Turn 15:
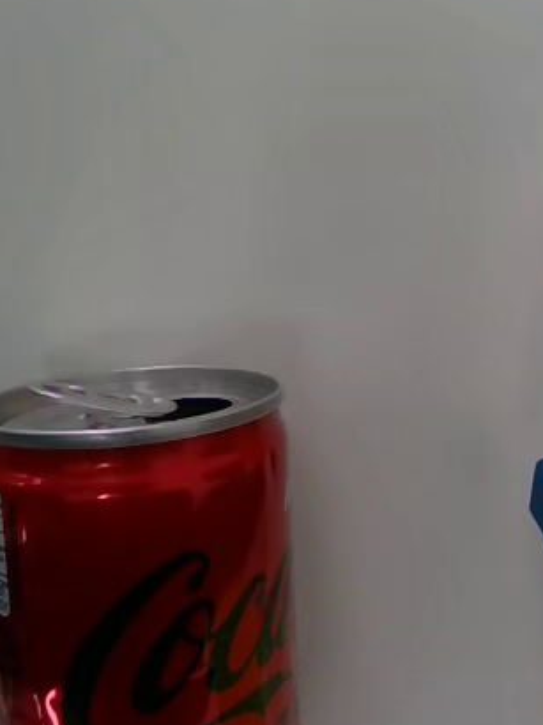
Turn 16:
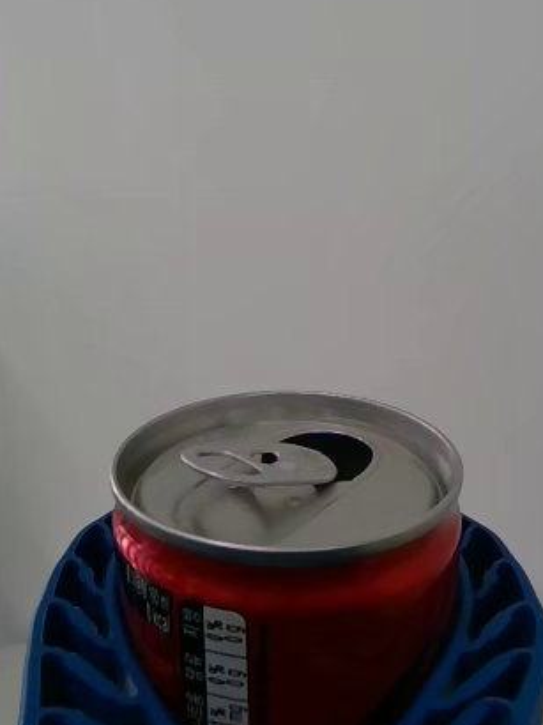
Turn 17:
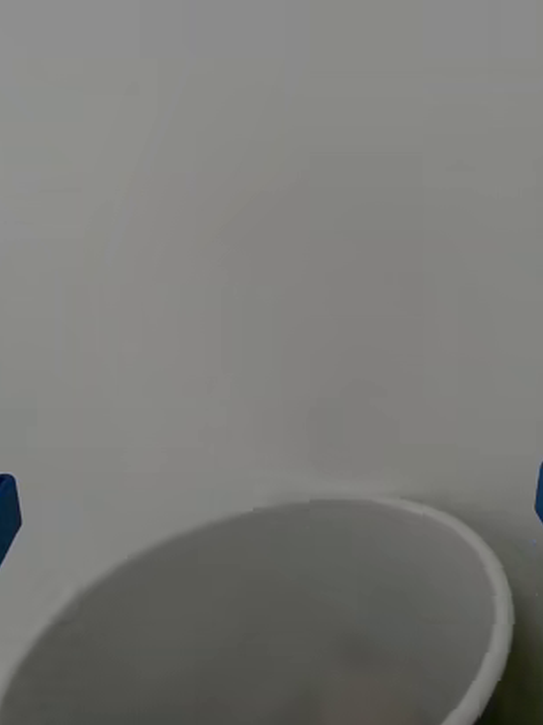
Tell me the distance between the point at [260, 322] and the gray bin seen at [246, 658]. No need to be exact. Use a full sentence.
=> Measured in 3D, the distance from the point at [260, 322] to the gray bin seen at [246, 658] is 17 centimetres.
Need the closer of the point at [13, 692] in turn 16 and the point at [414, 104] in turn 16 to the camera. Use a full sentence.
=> Of the point at [13, 692] in turn 16 and the point at [414, 104] in turn 16, the camera is closer to the point at [414, 104] in turn 16.
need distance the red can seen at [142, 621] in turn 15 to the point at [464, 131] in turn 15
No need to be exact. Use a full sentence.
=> distance from the red can seen at [142, 621] in turn 15 to the point at [464, 131] in turn 15 is roughly 11 centimetres
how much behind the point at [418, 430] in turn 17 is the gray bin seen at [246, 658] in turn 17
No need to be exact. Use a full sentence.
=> Compared with the point at [418, 430] in turn 17, the gray bin seen at [246, 658] in turn 17 is farther from the lens by 5 centimetres.
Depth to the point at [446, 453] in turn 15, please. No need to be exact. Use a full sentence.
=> The estimated depth of the point at [446, 453] in turn 15 from the camera is 16 centimetres.
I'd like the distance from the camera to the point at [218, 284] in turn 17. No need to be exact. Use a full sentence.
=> The range from the camera to the point at [218, 284] in turn 17 is 37 centimetres.
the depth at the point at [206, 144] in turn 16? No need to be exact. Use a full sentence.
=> The camera depth at the point at [206, 144] in turn 16 is 35 centimetres.
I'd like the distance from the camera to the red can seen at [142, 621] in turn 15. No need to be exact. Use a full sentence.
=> From the lens, the red can seen at [142, 621] in turn 15 is about 10 centimetres away.
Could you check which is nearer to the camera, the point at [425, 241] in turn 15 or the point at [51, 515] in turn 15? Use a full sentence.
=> Depth-wise, of the point at [425, 241] in turn 15 and the point at [51, 515] in turn 15, the nearer is the point at [51, 515] in turn 15.
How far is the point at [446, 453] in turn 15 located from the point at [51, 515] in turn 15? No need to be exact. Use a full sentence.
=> distance from the point at [446, 453] in turn 15 to the point at [51, 515] in turn 15 is roughly 9 centimetres
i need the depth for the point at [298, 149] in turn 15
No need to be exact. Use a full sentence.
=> The camera depth at the point at [298, 149] in turn 15 is 14 centimetres.
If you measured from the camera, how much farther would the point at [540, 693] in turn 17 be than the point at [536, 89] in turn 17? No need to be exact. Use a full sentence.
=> Behind the point at [536, 89] in turn 17, at a greater camera distance, sits the point at [540, 693] in turn 17, by 9 centimetres.
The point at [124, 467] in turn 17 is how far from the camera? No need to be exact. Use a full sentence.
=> In camera coordinates, the point at [124, 467] in turn 17 has a depth of 45 centimetres.
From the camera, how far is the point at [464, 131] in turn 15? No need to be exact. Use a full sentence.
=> The camera depth at the point at [464, 131] in turn 15 is 15 centimetres.
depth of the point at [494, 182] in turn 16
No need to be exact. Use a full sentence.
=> Along the camera's viewing axis, the point at [494, 182] in turn 16 is 25 centimetres out.
